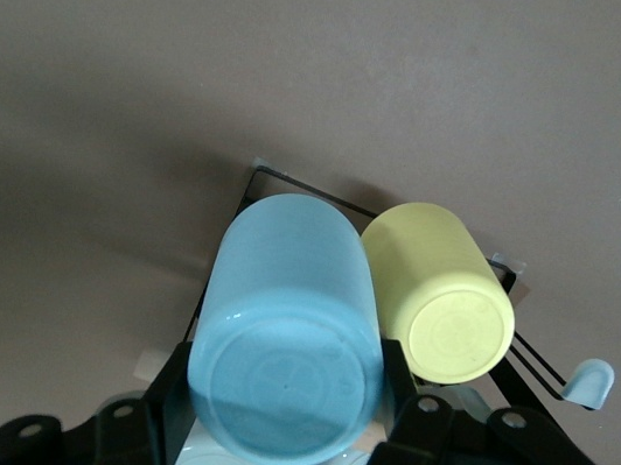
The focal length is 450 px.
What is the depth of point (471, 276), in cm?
19.8
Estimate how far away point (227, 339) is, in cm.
12.1
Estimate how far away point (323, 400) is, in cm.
12.4
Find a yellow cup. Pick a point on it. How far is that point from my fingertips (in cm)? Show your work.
Where the fingertips would meet: at (290, 361), depth ≈ 16.4 cm
Yellow cup: at (438, 308), depth ≈ 19.6 cm
Ahead = object depth - fingertip depth = 19.6 - 16.4 = 3.2 cm
Right of the fingertips ≈ 6.2 cm
Down from the fingertips ≈ -1.1 cm
Distance = √(ahead² + right² + down²) = √(3.2² + 6.2² + (-1.1)²) = 7.1 cm
